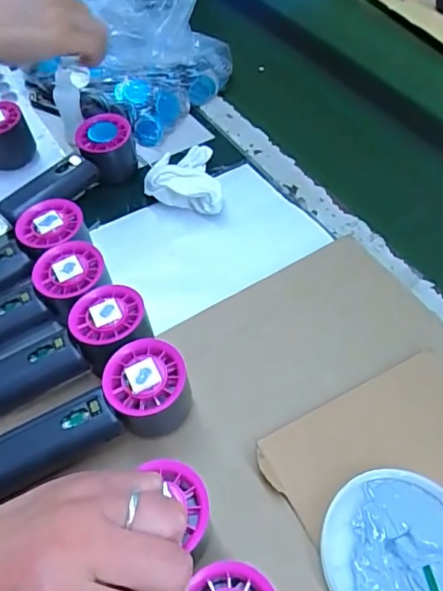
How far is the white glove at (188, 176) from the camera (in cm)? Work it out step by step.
Edges: (144, 188), (221, 188)
Real size ≈ 8.2 cm
Apparent size = 221 − 144 = 77 px
Focal length ≈ 510 px
Distance from the camera = focal length × real size / apparent size = 510 × 8.2 / 77 = 54.3 cm
